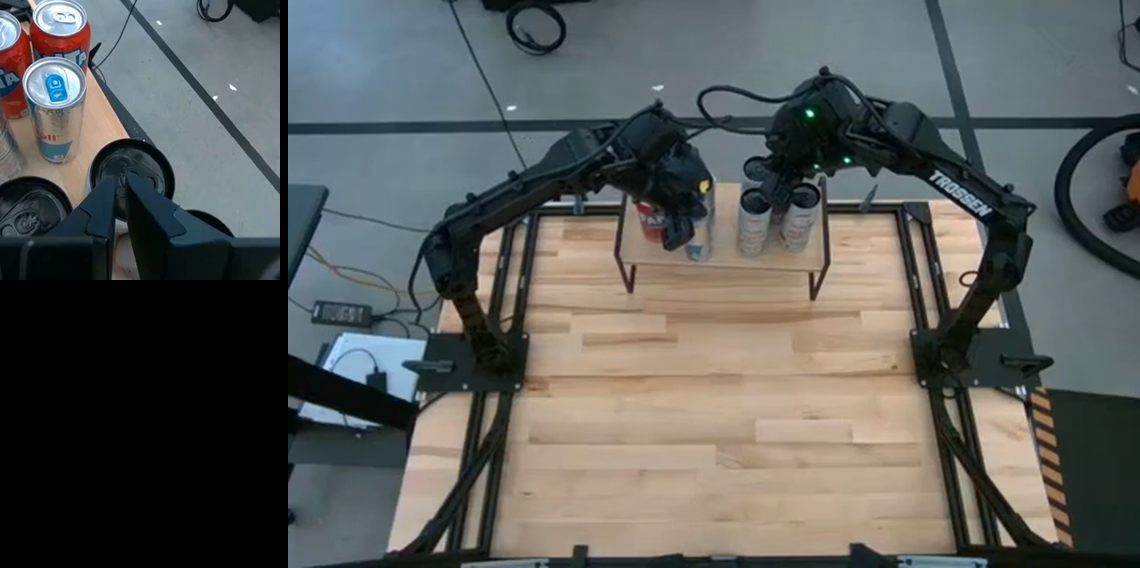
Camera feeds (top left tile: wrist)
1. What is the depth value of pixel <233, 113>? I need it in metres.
approximately 1.746 metres
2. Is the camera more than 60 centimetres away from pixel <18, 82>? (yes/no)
no
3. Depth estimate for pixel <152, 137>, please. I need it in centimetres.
approximately 151.5 centimetres
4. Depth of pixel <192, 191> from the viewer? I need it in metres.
approximately 1.428 metres
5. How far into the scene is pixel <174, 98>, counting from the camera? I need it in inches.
approximately 66.2 inches
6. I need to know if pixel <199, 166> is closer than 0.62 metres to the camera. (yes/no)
no
